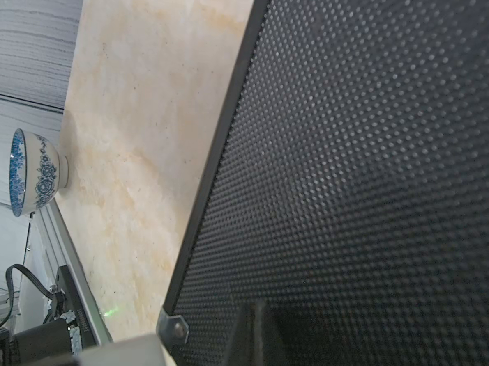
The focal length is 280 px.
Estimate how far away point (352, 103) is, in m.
0.076
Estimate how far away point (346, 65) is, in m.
0.076
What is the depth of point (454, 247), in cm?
6.5
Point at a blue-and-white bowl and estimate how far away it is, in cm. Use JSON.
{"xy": [36, 173], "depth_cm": 34.9}
